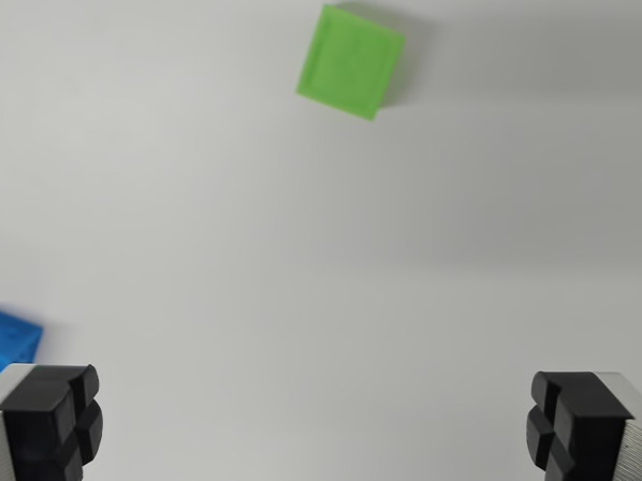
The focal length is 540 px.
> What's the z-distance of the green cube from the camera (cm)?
33.9
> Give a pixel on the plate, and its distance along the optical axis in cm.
Not found.
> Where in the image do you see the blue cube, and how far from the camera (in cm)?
x=0, y=340, 42.5 cm
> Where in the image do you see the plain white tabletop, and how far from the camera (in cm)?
x=297, y=260, 43.4 cm
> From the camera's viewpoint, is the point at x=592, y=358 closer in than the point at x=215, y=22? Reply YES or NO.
NO.
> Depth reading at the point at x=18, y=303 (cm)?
44.7
